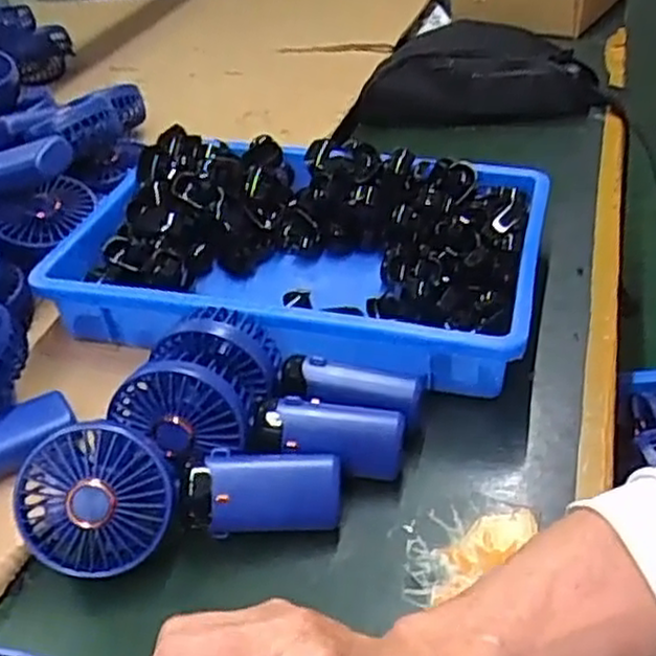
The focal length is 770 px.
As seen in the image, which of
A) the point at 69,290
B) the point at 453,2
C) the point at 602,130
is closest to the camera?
the point at 69,290

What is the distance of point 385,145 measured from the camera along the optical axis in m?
0.92

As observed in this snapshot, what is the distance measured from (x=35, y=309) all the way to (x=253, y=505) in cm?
28.5

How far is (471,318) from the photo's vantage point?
555mm

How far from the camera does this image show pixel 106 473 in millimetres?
463

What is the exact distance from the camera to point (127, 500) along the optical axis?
45.3 cm

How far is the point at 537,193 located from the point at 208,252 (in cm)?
28.3

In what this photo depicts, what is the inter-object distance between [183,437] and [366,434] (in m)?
0.11

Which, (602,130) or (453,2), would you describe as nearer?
(602,130)

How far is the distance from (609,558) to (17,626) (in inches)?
13.22

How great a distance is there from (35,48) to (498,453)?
98.2 centimetres

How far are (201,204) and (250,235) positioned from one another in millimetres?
51

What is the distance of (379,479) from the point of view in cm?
49.3

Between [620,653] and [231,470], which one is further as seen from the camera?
[231,470]

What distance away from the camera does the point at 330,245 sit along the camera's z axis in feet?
2.21

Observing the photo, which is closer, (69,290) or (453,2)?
(69,290)

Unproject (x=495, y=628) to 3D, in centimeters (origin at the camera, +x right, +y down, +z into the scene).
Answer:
(7.6, 13.6, 34.9)

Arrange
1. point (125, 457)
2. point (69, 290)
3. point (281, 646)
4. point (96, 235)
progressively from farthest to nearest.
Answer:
point (96, 235)
point (69, 290)
point (125, 457)
point (281, 646)

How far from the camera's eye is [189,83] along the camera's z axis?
1.10m

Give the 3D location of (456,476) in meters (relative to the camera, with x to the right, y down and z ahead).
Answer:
(0.086, 0.099, 0.513)

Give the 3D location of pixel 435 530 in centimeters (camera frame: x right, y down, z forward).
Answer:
(6.5, 12.3, 46.7)

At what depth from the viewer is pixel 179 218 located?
2.162ft

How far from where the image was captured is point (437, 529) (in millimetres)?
468
